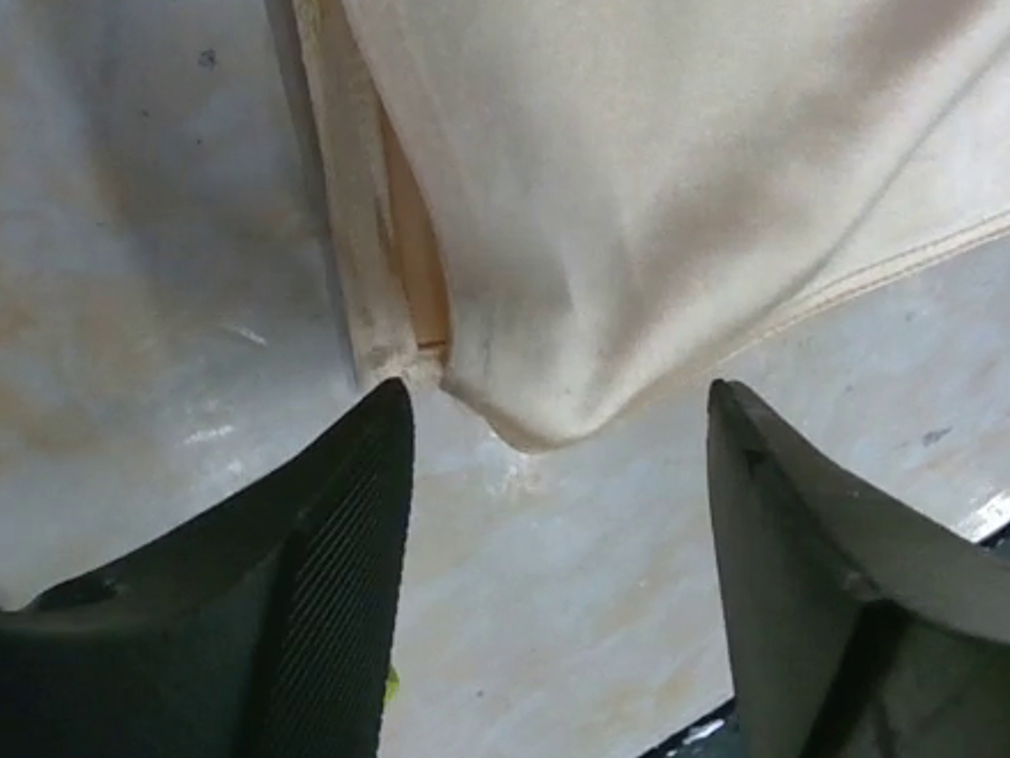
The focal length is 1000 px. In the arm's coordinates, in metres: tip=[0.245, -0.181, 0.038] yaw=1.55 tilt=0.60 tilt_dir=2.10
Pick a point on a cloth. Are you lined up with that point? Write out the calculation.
Cloth: pixel (772, 1)
Spot straight below the gripper: (493, 331)
Error right in the picture ≈ 0.054 m
Error up in the picture ≈ 0.047 m
Picture right, in the arm's axes = (cos(yaw), sin(yaw)) = (cos(1.55), sin(1.55)) = (0.021, 1.000)
Picture up, in the arm's axes = (-sin(yaw), cos(yaw)) = (-1.000, 0.021)
Move = error right · picture right + error up · picture up = 0.054 · (0.021, 1.000) + 0.047 · (-1.000, 0.021) = (-0.046, 0.055) m
Goal = tip + move = (0.245, -0.181) + (-0.046, 0.055) = (0.199, -0.126) m
Length of the move = √((-0.046)² + 0.055²) = 0.072 m
Lined up (within 0.02 m)? 0.072 ≥ 0.02, so no
